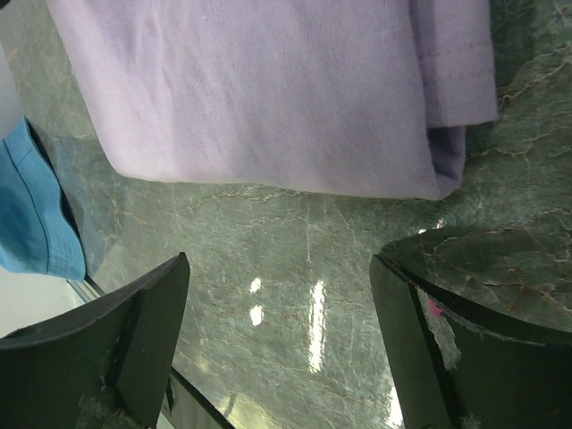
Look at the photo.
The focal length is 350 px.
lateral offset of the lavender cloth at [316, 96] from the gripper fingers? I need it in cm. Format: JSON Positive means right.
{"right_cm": 1.2}
